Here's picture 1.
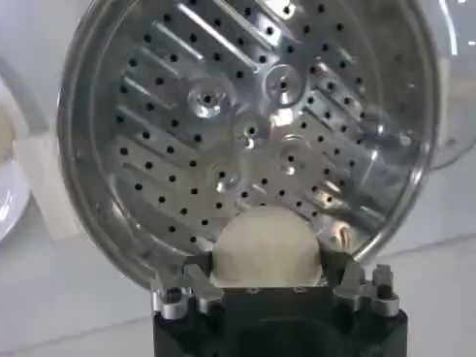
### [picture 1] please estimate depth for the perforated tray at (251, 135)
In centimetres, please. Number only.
30.5

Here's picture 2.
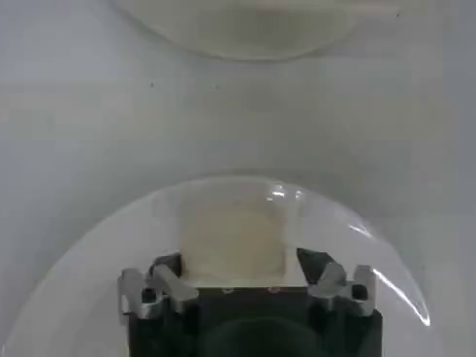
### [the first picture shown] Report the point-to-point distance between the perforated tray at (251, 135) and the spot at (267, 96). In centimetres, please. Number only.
4.0

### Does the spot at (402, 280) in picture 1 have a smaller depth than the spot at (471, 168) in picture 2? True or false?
False.

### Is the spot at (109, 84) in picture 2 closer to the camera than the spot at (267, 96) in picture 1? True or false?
True.

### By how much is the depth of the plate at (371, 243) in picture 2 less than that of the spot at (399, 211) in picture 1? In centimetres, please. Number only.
4.4

